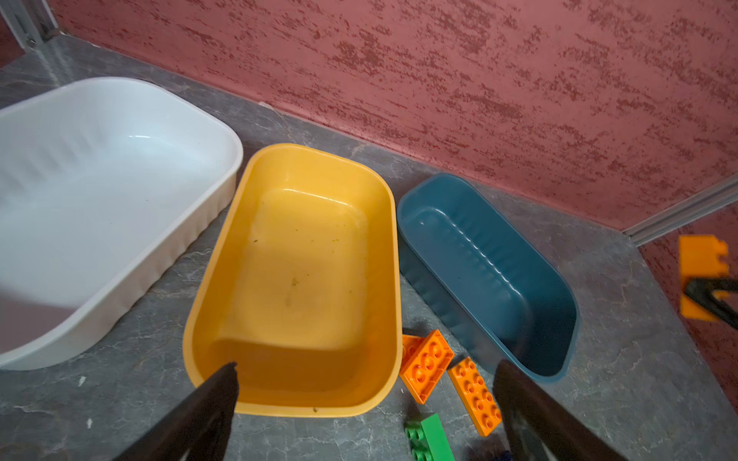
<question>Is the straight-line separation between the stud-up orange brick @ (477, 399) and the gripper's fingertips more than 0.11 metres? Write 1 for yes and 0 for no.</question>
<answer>1</answer>
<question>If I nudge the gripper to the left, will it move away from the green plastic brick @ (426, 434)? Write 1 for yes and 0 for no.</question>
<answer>1</answer>
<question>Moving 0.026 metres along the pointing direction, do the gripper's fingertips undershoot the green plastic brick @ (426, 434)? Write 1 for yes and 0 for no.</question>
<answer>1</answer>
